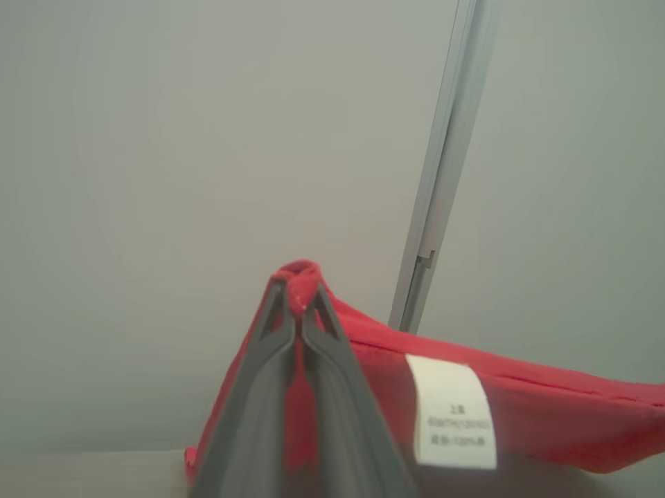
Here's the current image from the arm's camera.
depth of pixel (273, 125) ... 0.459 m
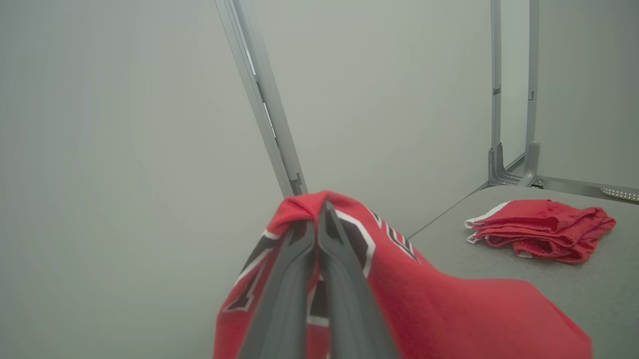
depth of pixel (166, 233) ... 0.480 m
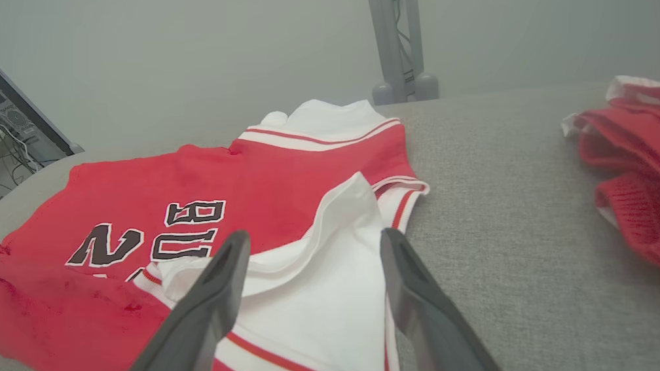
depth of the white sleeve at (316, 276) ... 0.168 m
